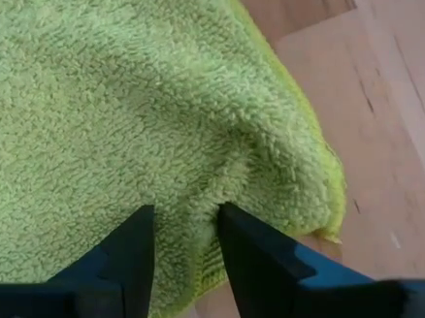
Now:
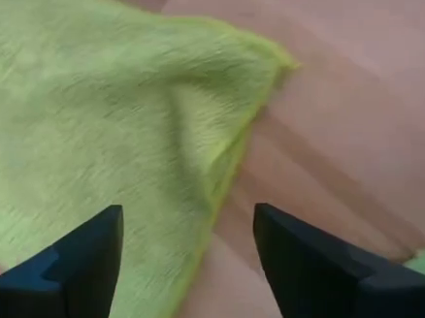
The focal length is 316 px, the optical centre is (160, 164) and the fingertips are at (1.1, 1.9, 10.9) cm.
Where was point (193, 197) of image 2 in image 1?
[185, 259]
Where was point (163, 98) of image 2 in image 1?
[217, 143]
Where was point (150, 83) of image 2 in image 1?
[213, 121]
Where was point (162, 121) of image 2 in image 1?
[195, 166]
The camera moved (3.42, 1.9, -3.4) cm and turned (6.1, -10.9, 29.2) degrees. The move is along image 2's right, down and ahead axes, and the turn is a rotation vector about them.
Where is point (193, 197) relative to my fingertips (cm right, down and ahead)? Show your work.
Same point in image 1: (185, 259)
Lens distortion: small
With the camera's turn undone = (185, 259) rotated by (-6.1, 10.9, -29.2) degrees = (303, 259)
Disparity in x = 303 - 193 = 110 px
Pixels from centre = 303 - 160 = 143 px
Depth = (focal length * move right - pixels from centre * move ahead) / disparity = (316 * 3.42 - 143 * (-3.4)) / 110 = (1080.72 - (-486.2)) / 110 = 1566.92 / 110 = 14.2 cm
Right of the camera = (x - centre x) * depth / focal length = (193 - 160) * 14.2 / 316 = 1.5 cm
Down from the camera = (y - centre y) * depth / focal length = (197 - 164) * 14.2 / 316 = 1.5 cm
From the fingertips = (right, down, depth) - fingertips = (1.5, 1.5, 14.2) - (1.1, 1.9, 10.9) = (0.4, -0.4, 3.3) cm
If I closed now, would that point be between the fingertips? no
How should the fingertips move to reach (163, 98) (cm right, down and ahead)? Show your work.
Same point in image 1: (217, 143)
Lens distortion: small
With the camera's turn undone = (217, 143) rotated by (-6.1, 10.9, -29.2) degrees = (269, 133)
Disparity in x = 269 - 163 = 106 px
Pixels from centre = 269 - 160 = 109 px
Depth = (focal length * move right - pixels from centre * move ahead) / disparity = (316 * 3.42 - 109 * (-3.4)) / 106 = (1080.72 - (-370.6)) / 106 = 1451.32 / 106 = 13.7 cm
Right of the camera = (x - centre x) * depth / focal length = (163 - 160) * 13.7 / 316 = 0.1 cm
Down from the camera = (y - centre y) * depth / focal length = (98 - 164) * 13.7 / 316 = -2.9 cm
From the fingertips = (right, down, depth) - fingertips = (0.1, -2.9, 13.7) - (1.1, 1.9, 10.9) = (-1.0, -4.8, 2.8) cm
If I closed now, would that point be between the fingertips? no
